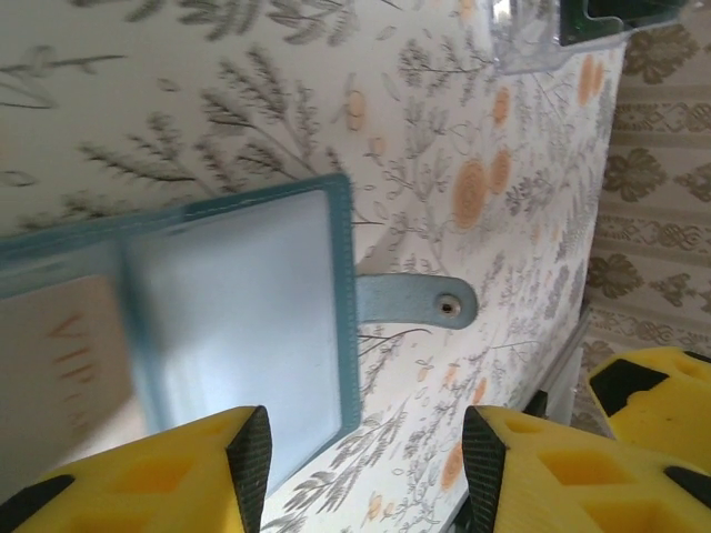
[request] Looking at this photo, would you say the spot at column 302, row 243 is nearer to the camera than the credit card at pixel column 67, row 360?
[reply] No.
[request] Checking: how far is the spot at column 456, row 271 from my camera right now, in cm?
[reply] 24.7cm.
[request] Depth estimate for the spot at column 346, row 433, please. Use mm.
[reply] 174mm.
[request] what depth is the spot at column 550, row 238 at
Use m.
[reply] 0.386m.
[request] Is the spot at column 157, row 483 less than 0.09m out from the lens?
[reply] Yes.
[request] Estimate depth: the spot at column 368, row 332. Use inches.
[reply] 7.5in.
